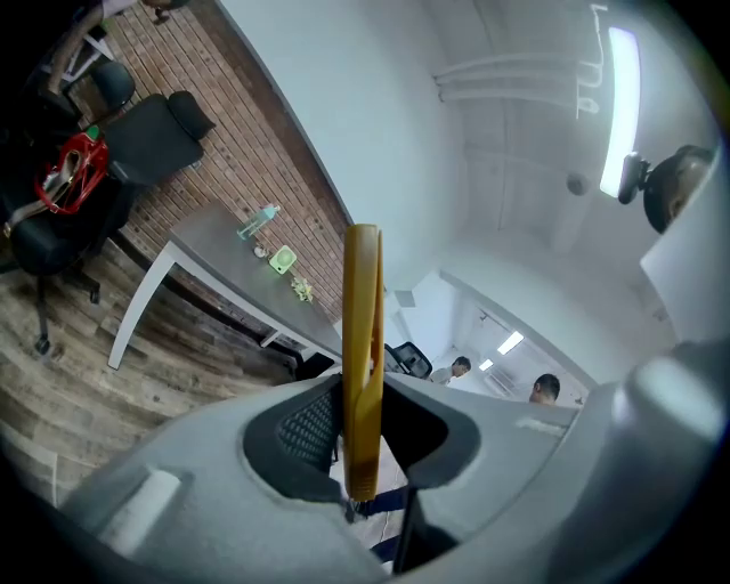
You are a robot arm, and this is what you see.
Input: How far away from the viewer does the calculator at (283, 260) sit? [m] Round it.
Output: 1.1 m
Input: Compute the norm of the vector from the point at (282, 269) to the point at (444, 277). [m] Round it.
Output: 1.9 m
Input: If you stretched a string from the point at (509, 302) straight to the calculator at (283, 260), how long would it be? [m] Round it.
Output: 2.0 m
